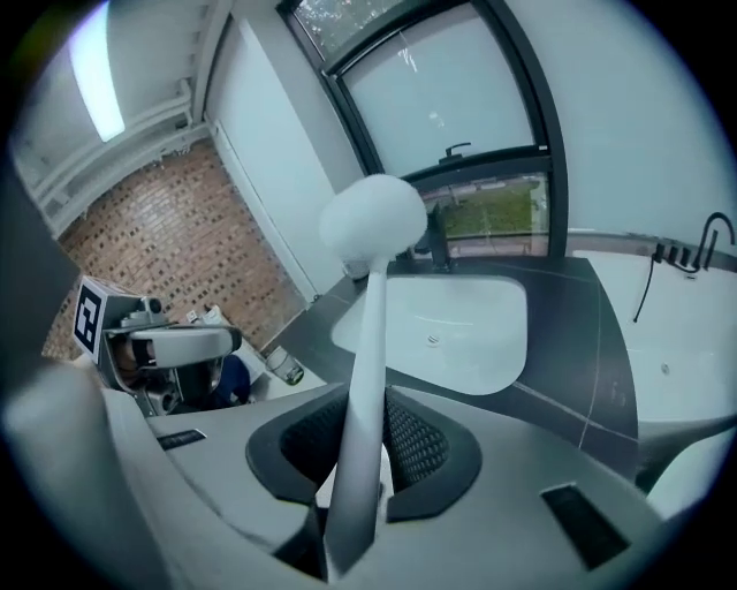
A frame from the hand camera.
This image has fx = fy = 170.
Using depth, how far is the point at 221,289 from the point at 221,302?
0.6ft
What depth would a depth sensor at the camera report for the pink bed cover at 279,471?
not in the image
